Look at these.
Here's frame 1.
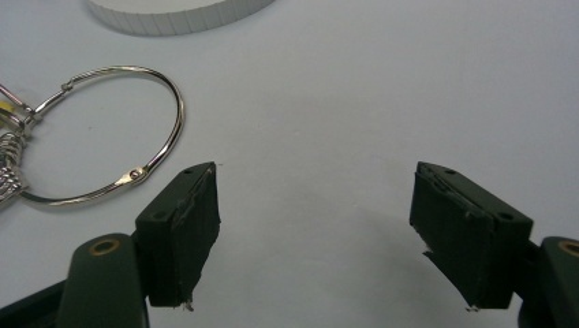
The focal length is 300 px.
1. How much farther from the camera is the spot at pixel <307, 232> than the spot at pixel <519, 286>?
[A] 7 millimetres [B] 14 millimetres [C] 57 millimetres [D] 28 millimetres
[C] 57 millimetres
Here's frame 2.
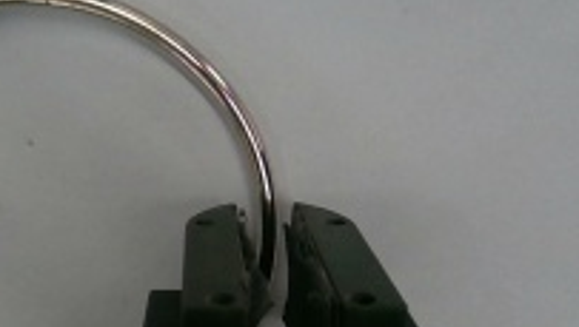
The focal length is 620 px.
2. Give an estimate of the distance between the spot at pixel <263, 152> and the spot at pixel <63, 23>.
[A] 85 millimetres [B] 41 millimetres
[B] 41 millimetres
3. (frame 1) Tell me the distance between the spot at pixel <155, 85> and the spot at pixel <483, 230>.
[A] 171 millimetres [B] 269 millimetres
[A] 171 millimetres
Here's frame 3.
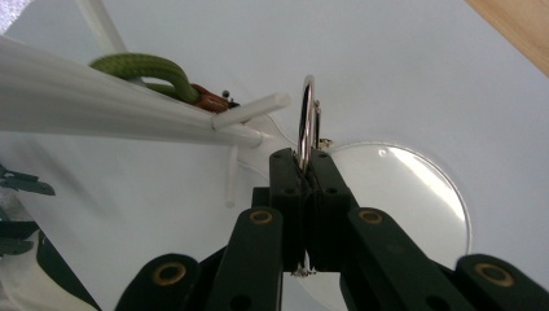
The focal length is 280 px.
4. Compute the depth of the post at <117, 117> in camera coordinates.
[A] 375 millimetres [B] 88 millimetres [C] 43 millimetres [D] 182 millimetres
[B] 88 millimetres
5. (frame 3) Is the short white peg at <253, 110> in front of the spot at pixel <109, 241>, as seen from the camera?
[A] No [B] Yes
[B] Yes
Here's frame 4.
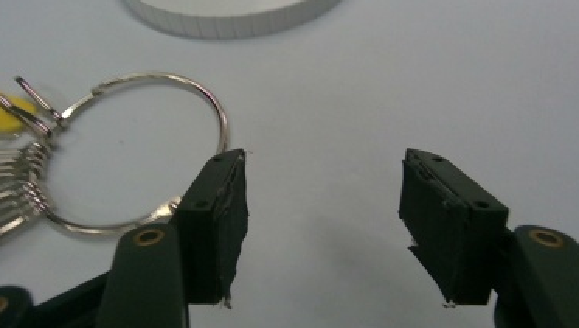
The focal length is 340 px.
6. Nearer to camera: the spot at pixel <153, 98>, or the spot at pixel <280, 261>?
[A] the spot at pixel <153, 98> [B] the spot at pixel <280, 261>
[B] the spot at pixel <280, 261>
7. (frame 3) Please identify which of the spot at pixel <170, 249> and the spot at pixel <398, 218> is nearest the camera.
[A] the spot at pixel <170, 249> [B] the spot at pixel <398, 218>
[B] the spot at pixel <398, 218>
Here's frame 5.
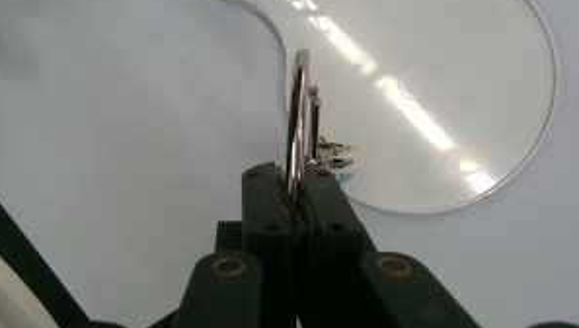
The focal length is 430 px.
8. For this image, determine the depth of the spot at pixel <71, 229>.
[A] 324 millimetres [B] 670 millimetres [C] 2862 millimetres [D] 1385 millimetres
[A] 324 millimetres
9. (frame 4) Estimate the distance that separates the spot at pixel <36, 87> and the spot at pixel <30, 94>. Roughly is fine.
12 millimetres
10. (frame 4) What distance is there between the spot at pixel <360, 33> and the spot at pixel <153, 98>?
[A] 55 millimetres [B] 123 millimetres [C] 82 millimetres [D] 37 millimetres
[B] 123 millimetres
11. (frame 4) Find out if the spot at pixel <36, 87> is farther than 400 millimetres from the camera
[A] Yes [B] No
[B] No
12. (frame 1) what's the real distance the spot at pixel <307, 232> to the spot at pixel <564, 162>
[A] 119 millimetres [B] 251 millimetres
[A] 119 millimetres
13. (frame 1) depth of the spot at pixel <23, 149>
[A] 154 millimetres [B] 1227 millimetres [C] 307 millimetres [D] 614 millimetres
[A] 154 millimetres
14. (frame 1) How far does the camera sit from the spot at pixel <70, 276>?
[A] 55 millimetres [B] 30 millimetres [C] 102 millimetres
[A] 55 millimetres
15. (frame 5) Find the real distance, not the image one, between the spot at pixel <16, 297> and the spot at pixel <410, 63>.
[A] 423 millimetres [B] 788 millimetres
[A] 423 millimetres
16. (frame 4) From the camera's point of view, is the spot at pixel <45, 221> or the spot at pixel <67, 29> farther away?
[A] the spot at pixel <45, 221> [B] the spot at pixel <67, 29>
[B] the spot at pixel <67, 29>
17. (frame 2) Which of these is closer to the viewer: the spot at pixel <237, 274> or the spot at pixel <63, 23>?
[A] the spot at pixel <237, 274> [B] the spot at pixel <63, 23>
[A] the spot at pixel <237, 274>
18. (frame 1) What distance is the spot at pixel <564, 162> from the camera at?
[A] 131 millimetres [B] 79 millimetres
[A] 131 millimetres
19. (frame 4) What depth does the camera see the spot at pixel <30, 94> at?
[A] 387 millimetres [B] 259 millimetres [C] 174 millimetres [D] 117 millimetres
[C] 174 millimetres
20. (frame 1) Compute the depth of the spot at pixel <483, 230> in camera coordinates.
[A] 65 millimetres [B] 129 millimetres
[A] 65 millimetres
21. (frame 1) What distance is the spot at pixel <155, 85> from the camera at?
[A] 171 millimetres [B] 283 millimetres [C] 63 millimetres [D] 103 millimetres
[A] 171 millimetres
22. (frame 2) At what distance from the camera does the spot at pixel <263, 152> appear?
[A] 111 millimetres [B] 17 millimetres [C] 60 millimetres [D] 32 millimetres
[A] 111 millimetres
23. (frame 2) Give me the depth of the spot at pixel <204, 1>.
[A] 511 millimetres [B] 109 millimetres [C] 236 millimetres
[B] 109 millimetres
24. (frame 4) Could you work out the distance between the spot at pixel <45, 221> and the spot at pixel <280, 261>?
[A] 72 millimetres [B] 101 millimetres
[B] 101 millimetres
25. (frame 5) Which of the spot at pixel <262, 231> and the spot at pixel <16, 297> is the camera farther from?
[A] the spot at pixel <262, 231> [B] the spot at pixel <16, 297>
[B] the spot at pixel <16, 297>
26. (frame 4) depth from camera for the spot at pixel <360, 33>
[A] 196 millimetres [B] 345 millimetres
[A] 196 millimetres
